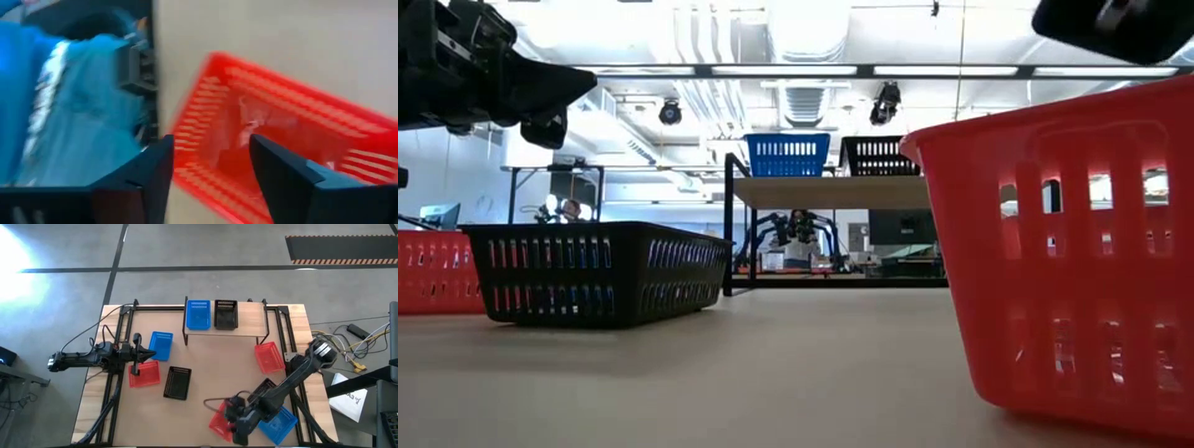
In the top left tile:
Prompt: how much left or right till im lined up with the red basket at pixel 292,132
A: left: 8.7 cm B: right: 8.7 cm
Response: B

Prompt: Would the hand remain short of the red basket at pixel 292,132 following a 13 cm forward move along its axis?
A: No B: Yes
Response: A

